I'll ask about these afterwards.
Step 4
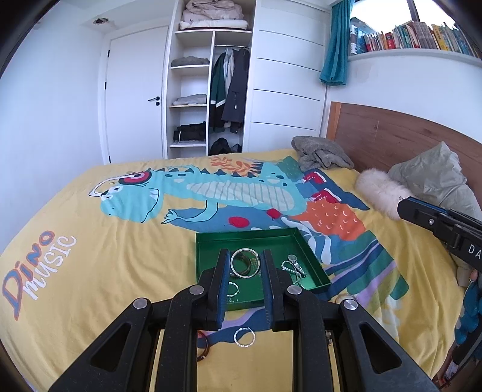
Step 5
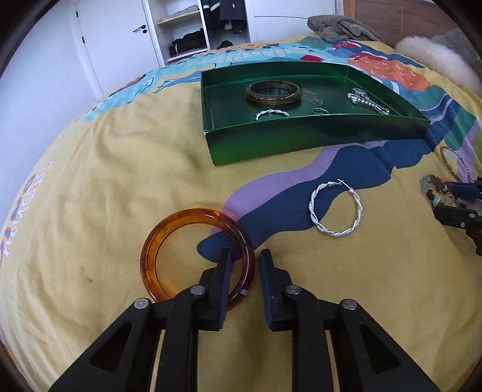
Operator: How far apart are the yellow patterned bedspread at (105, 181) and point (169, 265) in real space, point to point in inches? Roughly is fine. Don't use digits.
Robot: Five inches.
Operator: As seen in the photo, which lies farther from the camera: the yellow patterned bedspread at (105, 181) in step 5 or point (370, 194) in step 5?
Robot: The yellow patterned bedspread at (105, 181) in step 5.
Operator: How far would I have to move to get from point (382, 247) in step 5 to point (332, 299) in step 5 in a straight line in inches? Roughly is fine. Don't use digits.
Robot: Two inches.
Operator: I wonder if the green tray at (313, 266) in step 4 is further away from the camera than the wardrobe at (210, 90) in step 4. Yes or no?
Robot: No.
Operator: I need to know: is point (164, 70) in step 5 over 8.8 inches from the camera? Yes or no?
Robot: Yes.
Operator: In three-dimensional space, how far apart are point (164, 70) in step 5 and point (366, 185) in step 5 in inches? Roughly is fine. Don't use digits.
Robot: Twenty-eight inches.
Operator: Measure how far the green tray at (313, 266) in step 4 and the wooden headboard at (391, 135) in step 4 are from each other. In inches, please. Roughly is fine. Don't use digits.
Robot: Thirty-four inches.
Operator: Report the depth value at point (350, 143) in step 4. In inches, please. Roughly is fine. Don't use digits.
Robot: Forty-four inches.
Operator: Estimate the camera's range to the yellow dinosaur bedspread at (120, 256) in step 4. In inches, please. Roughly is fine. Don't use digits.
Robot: Sixteen inches.
